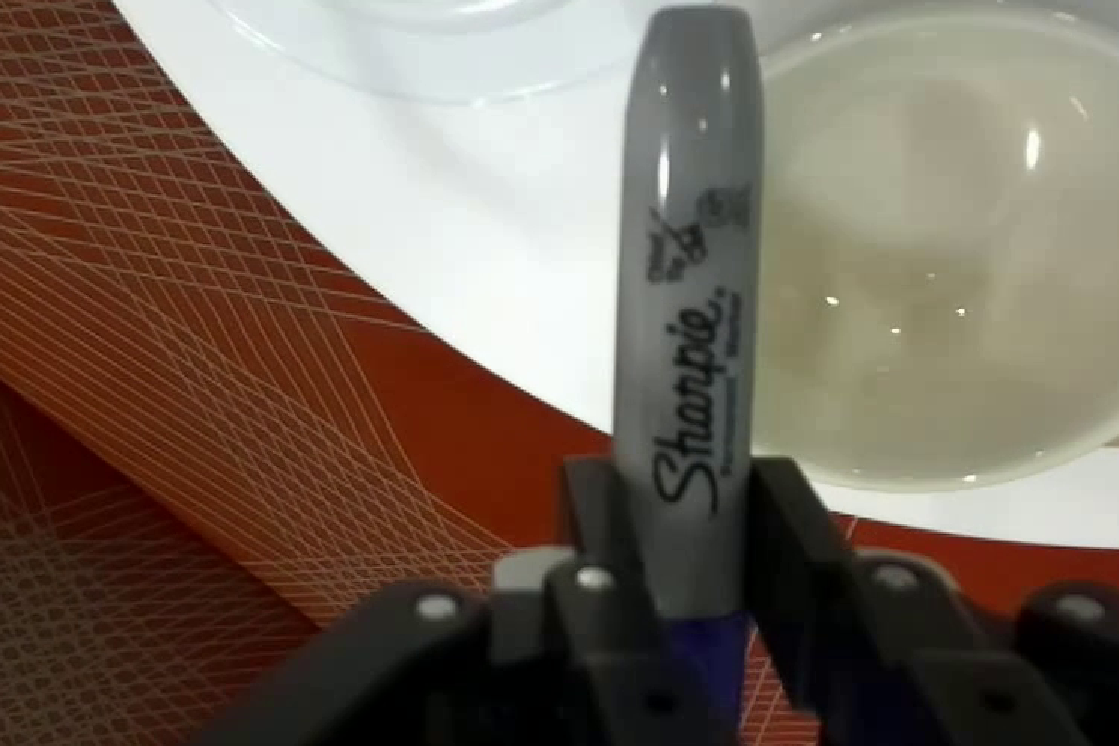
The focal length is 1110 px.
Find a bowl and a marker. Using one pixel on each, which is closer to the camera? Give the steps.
Bowl: at (1009, 255), depth ~ 28.3 cm
Marker: at (684, 193), depth ~ 15.1 cm
Depths: 15.1 < 28.3
Closer to the camera: marker
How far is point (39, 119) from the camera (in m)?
0.680
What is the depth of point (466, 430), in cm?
77.4
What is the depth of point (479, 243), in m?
0.339
